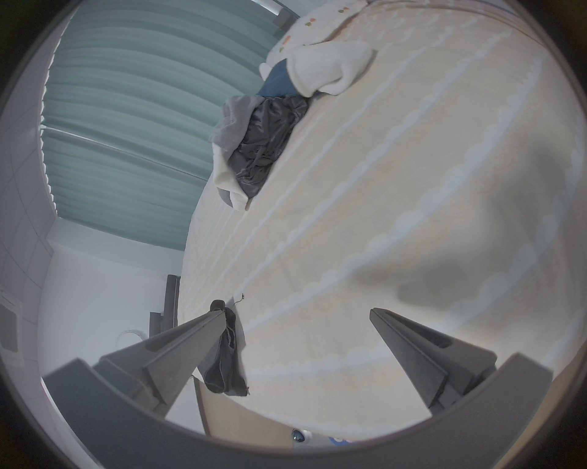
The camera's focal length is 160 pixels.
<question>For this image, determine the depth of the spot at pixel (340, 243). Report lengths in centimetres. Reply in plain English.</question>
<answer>From where the picture was taken, the spot at pixel (340, 243) is about 15.6 centimetres away.</answer>
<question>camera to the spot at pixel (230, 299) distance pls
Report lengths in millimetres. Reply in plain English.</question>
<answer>The estimated depth of the spot at pixel (230, 299) from the camera is 321 millimetres.</answer>
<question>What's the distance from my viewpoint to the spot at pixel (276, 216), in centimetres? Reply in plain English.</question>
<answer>The spot at pixel (276, 216) has a depth from the camera of 25.6 centimetres.</answer>
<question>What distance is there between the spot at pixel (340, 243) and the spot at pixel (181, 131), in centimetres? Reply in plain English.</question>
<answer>As the crow flies, the spot at pixel (340, 243) to the spot at pixel (181, 131) is 177.1 centimetres.</answer>
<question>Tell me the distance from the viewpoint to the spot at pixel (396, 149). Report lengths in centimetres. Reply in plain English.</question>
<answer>The range from the camera to the spot at pixel (396, 149) is 12.7 centimetres.</answer>
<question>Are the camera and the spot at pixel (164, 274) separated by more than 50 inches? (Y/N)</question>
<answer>Y</answer>
